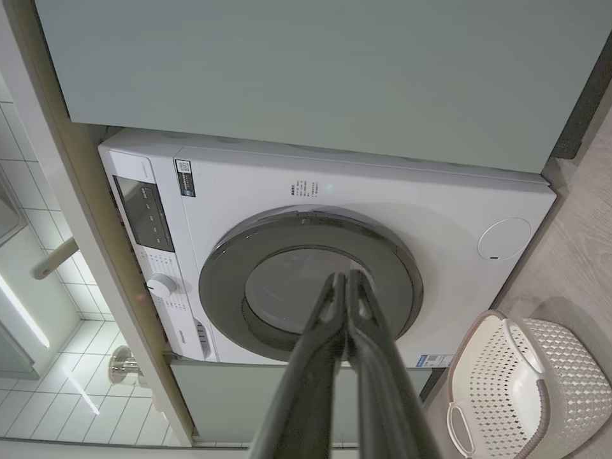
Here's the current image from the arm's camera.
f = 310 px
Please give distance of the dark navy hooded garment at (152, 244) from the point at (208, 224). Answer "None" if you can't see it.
None
